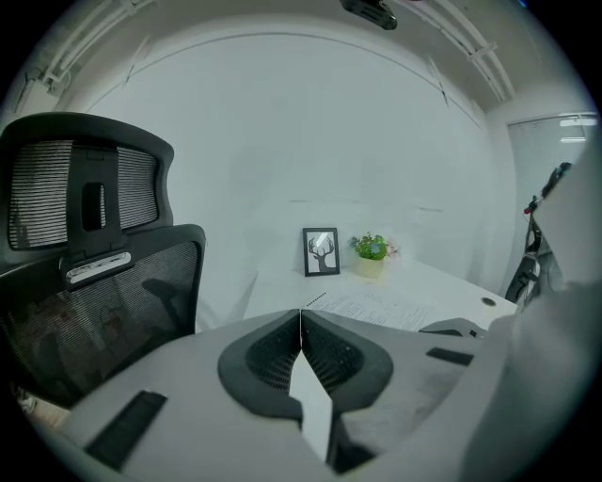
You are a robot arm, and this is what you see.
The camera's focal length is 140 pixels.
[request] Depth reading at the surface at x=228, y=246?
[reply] Approximately 58 cm.
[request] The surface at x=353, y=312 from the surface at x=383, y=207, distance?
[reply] Approximately 54 cm.
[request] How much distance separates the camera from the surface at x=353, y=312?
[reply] Approximately 33 cm.
